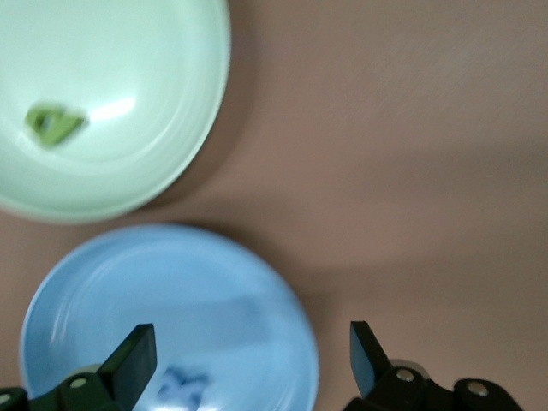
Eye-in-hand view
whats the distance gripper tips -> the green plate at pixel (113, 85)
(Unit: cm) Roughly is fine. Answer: 17 centimeters
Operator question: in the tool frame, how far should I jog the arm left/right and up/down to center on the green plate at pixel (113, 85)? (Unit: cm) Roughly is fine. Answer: Left: 9 centimeters / up: 13 centimeters
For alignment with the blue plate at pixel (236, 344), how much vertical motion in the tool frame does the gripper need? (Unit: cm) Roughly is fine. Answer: Down: 5 centimeters
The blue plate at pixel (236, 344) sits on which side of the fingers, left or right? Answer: Left
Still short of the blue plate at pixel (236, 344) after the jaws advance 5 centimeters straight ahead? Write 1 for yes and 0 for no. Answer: 1
